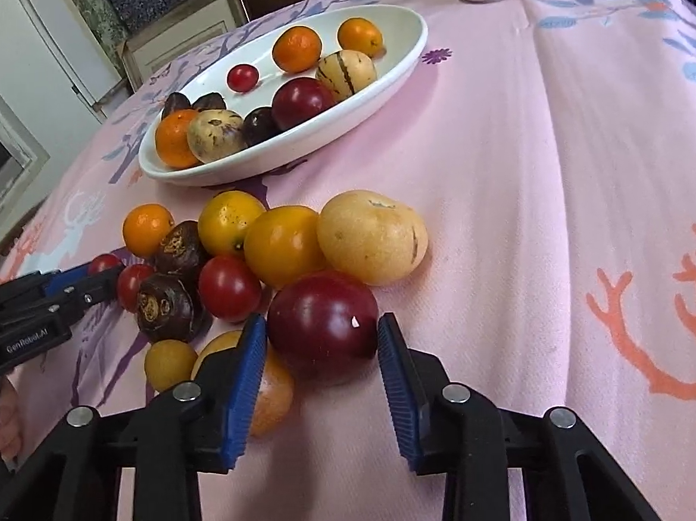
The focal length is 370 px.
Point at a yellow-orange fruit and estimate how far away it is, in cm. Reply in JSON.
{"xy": [283, 246], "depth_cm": 15.0}
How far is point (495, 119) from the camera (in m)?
0.184
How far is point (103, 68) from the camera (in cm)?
126.9
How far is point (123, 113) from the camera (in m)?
0.555
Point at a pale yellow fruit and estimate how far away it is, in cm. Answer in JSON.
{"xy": [372, 237], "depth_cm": 13.0}
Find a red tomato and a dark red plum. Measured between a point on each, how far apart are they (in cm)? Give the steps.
Red tomato: pixel (229, 288), depth ≈ 15.6 cm
Dark red plum: pixel (324, 320), depth ≈ 11.4 cm
Difference across the image ≈ 4.2 cm
Depth difference = 15.6 - 11.4 = 4.2 cm
Distance = sqrt(difference across the image^2 + depth difference^2) = sqrt(4.2^2 + 4.2^2) = 5.9 cm
